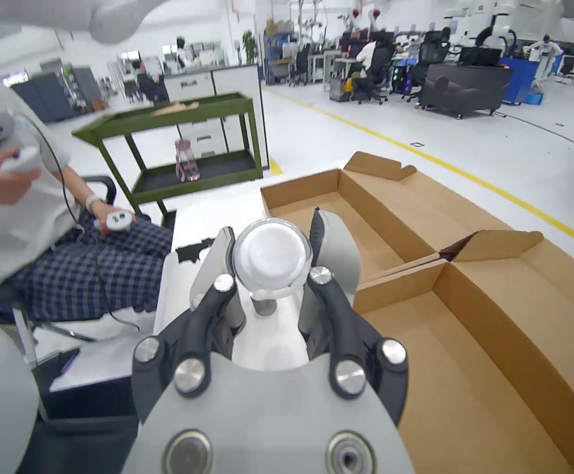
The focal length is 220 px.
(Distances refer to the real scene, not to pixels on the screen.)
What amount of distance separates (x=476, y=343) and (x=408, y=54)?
221.50 inches

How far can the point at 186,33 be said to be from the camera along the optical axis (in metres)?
4.97

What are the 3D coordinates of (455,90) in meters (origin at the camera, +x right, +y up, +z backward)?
(2.551, 1.992, -2.814)

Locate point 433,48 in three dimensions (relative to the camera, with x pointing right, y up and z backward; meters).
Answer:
(2.656, 3.079, -3.297)

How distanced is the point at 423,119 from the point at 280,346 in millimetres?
3921

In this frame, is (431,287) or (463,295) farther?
(431,287)

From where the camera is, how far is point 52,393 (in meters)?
0.49

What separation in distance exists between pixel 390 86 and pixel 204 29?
4681mm

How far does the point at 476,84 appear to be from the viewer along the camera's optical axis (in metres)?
2.69

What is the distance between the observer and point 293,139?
8.982 feet

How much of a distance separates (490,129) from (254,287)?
4.07 meters

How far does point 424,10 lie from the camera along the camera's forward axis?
433.9cm

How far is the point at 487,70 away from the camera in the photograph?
259.1cm

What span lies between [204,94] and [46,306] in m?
1.78

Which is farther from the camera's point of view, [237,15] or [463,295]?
[237,15]

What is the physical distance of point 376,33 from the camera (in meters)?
3.63

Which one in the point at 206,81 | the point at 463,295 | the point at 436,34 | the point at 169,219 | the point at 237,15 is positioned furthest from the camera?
the point at 237,15

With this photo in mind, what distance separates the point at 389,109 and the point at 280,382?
14.669 ft

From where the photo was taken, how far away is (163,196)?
3.420 ft

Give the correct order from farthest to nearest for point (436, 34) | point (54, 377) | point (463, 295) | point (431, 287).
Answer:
1. point (436, 34)
2. point (54, 377)
3. point (431, 287)
4. point (463, 295)

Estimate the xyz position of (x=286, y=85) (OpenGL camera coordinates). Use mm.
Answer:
(229, 4049, -5872)

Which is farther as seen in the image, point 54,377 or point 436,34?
point 436,34

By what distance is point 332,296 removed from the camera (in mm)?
81
